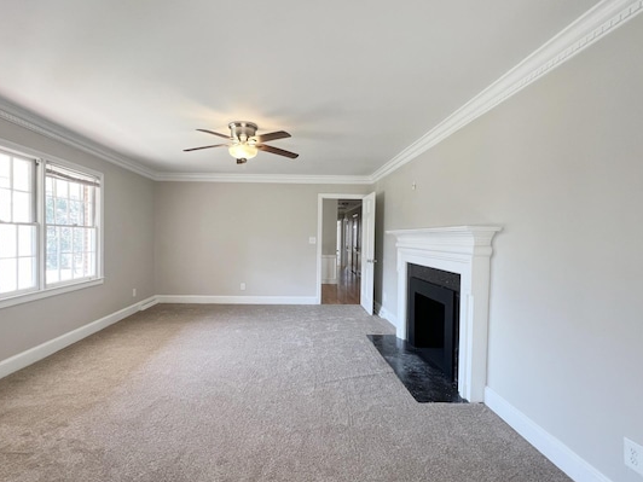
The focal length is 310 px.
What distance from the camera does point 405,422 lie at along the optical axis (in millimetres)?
2252

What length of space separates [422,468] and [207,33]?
274 cm

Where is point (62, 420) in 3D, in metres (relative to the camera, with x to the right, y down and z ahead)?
(-1.81, 1.25, 2.01)

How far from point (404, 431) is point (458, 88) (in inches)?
99.2

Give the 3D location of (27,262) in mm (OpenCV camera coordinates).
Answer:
(-2967, 219, 2877)

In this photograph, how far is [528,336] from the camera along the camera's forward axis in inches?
84.8

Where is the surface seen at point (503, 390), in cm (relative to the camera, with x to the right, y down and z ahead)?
(130, 109, 238)

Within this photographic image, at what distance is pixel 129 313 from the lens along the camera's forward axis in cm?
474

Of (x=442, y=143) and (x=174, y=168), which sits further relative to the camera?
(x=174, y=168)

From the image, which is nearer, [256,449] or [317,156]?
[256,449]

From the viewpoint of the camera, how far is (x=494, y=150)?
8.26 feet

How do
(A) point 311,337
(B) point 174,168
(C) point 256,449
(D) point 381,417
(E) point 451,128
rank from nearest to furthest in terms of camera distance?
(C) point 256,449 < (D) point 381,417 < (E) point 451,128 < (A) point 311,337 < (B) point 174,168

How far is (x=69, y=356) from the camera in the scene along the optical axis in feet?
10.0

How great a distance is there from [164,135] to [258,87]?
173 centimetres

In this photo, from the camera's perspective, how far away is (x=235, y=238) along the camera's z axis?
19.0 feet

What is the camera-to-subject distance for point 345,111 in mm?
2855

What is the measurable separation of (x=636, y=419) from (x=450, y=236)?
156 centimetres

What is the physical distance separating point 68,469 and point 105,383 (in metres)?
1.10

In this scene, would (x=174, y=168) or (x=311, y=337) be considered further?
(x=174, y=168)

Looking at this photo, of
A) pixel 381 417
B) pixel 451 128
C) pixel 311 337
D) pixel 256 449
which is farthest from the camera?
pixel 311 337

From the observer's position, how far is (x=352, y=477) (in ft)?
5.56

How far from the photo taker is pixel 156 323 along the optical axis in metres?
4.38

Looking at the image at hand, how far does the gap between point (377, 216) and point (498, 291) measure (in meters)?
3.36
